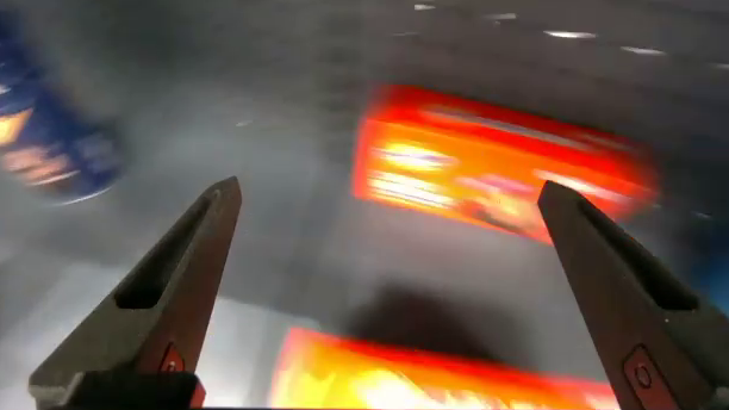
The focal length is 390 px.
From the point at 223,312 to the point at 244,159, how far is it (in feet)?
0.511

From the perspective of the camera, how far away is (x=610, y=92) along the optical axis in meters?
0.295

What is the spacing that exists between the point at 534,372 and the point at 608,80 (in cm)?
23.2

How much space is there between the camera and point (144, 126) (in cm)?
37.8

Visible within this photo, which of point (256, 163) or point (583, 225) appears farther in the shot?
point (256, 163)

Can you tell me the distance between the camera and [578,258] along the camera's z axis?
102 millimetres

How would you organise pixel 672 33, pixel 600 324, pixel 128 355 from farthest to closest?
1. pixel 672 33
2. pixel 600 324
3. pixel 128 355

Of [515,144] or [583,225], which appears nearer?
[583,225]

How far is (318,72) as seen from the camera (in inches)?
12.84

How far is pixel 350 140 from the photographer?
0.380m

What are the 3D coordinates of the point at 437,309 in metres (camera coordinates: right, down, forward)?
(0.062, 0.089, 0.333)

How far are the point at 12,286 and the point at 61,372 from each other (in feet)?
1.083

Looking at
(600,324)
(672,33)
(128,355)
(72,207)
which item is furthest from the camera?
(72,207)

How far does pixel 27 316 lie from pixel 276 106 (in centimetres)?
25.5

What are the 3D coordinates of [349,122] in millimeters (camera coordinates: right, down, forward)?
(-14, -77, 363)

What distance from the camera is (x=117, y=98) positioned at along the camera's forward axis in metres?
0.362

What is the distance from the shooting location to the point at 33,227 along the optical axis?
327mm

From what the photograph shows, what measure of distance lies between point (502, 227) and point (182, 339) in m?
0.344

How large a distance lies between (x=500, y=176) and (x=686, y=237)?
207mm

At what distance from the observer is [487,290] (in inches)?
13.64

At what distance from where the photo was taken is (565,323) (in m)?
0.336

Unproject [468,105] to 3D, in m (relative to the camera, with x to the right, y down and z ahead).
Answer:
(0.087, -0.083, 0.326)

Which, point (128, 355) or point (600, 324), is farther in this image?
point (600, 324)
